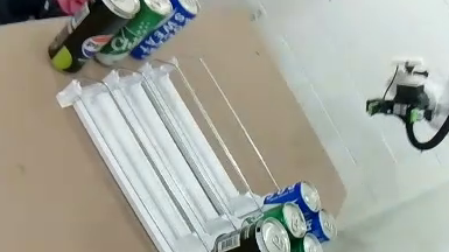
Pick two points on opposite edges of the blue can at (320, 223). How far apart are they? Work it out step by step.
True size ≈ 4.6 cm
Endpoints: (315, 213), (329, 241)
Size in the image = sqrt((329 - 315)^2 + (241 - 213)^2) = 31 px
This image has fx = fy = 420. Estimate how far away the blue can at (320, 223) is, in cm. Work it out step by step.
Distance = focal length * true size / size in the image = 420 * 4.6 / 31 = 62.3 cm
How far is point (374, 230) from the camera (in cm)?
217.2
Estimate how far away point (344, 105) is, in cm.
204.1
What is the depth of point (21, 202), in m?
0.412
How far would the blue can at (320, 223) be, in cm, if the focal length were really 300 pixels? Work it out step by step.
Distance = focal length * true size / size in the image = 300 * 4.6 / 31 = 44.5 cm
